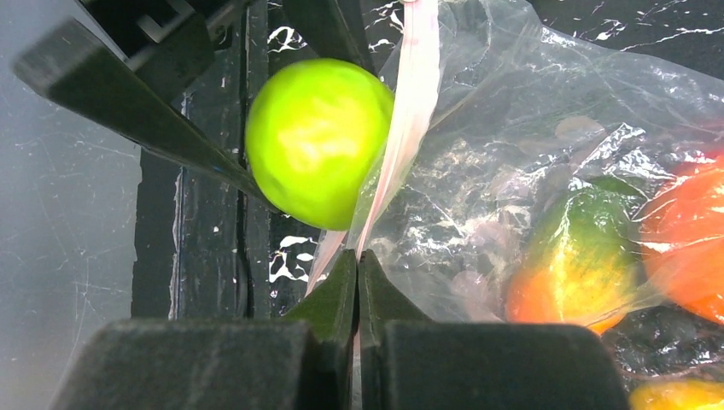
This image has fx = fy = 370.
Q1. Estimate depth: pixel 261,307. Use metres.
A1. about 0.324 m

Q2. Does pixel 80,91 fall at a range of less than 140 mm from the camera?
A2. yes

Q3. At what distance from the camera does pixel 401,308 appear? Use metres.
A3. about 0.086 m

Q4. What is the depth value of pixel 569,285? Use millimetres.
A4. about 218 mm

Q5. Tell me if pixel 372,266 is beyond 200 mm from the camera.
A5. no

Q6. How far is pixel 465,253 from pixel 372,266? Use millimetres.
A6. about 167 mm

